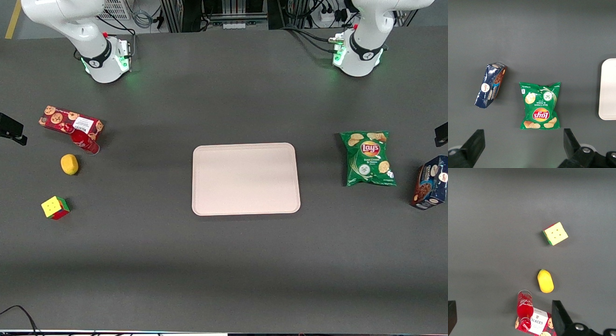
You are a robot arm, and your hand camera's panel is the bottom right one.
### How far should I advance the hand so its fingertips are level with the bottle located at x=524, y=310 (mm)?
About 295 mm.

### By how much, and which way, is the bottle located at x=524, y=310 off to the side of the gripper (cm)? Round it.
4 cm to the right.

